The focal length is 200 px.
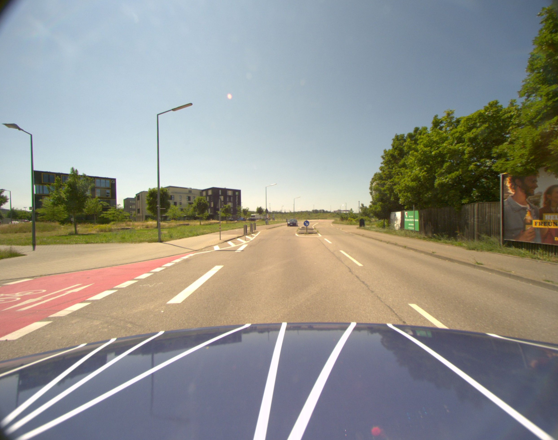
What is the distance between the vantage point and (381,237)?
14.6m

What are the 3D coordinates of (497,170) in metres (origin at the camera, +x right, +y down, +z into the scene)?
(7.89, -1.77, 7.11)

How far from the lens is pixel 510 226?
24.6 ft

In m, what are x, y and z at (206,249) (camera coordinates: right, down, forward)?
(-4.00, 1.64, 11.50)

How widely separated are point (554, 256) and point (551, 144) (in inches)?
149

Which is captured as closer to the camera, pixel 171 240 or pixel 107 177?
pixel 171 240

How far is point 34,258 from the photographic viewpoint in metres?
9.68

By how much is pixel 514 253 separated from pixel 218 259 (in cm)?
1103

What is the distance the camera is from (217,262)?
794cm

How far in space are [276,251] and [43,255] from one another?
11.7 metres

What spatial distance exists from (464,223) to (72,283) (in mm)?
15647

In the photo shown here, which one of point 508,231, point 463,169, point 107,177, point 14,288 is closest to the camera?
point 14,288

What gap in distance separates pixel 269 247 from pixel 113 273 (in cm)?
677

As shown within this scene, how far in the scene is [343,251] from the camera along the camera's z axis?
9.63m

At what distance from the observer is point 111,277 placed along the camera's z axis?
20.8ft

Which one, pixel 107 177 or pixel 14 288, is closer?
pixel 14 288

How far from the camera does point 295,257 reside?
8484 mm

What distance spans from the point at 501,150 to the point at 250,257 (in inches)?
412

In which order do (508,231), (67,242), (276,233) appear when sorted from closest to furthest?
(508,231), (67,242), (276,233)

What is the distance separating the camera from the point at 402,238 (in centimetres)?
1368

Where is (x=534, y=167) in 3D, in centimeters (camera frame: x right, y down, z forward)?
(829, -169, 635)

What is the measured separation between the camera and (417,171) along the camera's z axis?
12809 millimetres
